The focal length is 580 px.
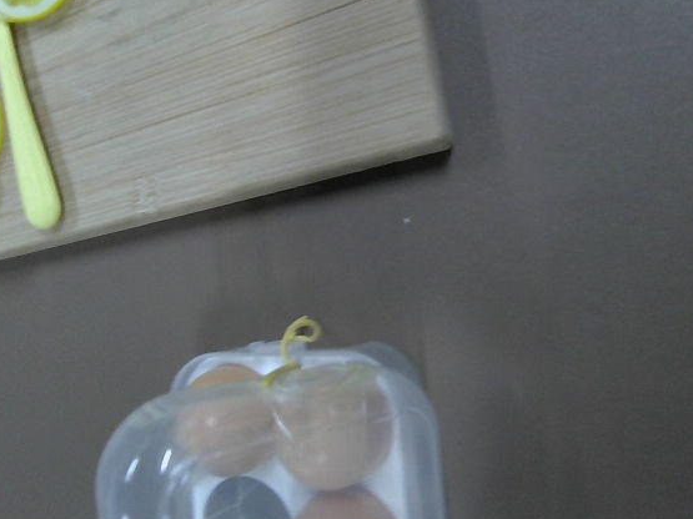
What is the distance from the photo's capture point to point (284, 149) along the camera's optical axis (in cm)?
24.4

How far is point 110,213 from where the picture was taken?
280 mm

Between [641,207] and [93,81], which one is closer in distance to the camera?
[641,207]

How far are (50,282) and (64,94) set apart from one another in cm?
10.3

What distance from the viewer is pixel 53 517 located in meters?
0.32

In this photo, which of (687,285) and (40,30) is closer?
(687,285)

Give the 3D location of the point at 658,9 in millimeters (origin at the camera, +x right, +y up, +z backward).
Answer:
(111, 89, -204)

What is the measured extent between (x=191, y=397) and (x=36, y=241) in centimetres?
14.3

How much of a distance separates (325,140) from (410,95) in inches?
1.54

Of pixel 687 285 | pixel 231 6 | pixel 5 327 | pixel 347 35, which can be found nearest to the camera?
pixel 687 285

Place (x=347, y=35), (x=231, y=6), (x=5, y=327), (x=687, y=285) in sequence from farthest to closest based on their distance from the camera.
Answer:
(x=5, y=327) > (x=231, y=6) > (x=347, y=35) > (x=687, y=285)

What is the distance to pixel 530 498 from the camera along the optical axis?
0.23 m

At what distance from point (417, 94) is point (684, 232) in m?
0.11

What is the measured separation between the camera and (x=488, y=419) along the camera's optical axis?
23.1 cm

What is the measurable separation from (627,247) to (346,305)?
0.372 feet

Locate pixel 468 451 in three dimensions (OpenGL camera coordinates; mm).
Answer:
(49, -77, -234)

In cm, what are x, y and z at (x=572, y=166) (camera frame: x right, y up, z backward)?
(8.5, 3.5, -21.6)

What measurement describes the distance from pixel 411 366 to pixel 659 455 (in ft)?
0.31

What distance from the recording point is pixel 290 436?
206 millimetres

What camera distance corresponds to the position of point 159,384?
0.29m

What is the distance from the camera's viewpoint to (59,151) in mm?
291

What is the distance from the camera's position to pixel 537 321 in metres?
0.22

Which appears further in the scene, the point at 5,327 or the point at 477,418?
the point at 5,327
